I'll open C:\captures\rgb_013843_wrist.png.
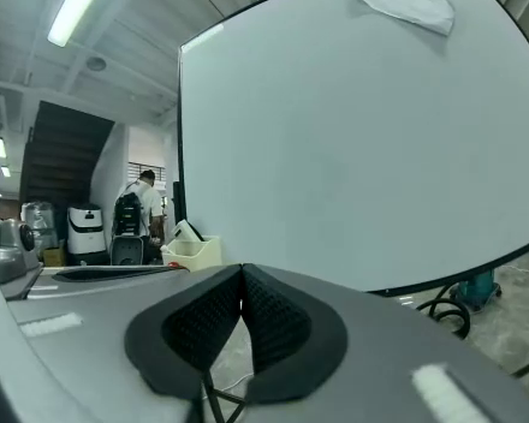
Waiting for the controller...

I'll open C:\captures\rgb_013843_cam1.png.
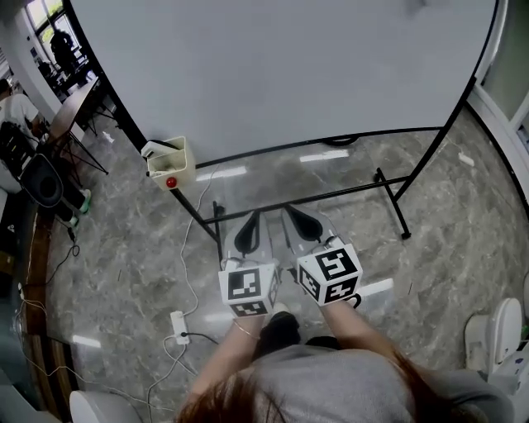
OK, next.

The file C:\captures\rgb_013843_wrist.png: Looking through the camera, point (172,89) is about 1.81 meters away.
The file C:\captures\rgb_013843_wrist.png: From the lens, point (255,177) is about 0.37 meters away.
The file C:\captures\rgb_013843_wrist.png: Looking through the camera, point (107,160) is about 2.13 meters away.
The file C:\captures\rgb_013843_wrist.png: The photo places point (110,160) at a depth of 2.08 meters.
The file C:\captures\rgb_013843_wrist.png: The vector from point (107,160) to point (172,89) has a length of 1.53 meters.
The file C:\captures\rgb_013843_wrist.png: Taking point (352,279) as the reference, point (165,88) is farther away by 1.42 meters.
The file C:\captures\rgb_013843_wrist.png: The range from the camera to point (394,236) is 0.29 meters.
